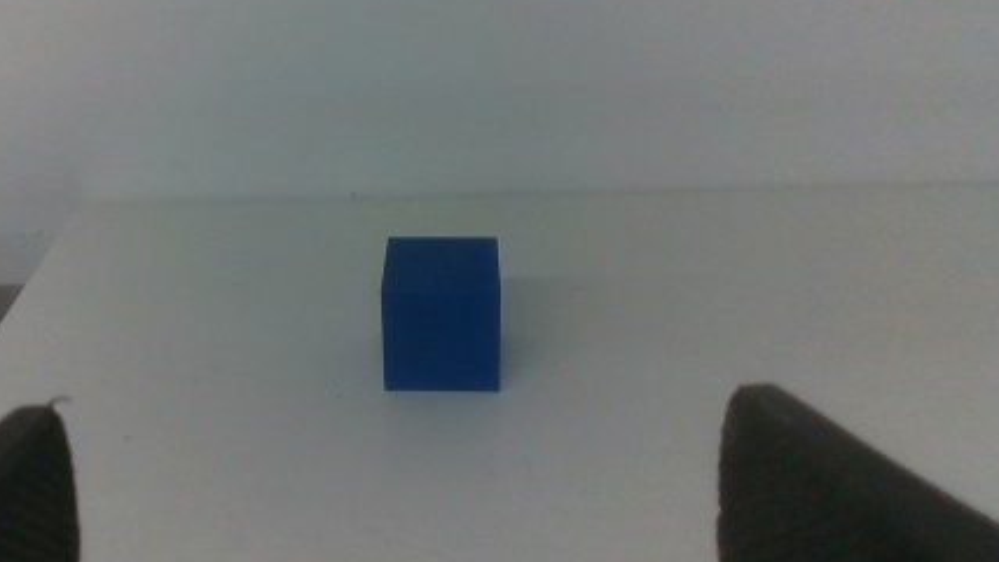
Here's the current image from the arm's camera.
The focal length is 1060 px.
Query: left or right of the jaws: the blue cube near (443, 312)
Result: Right
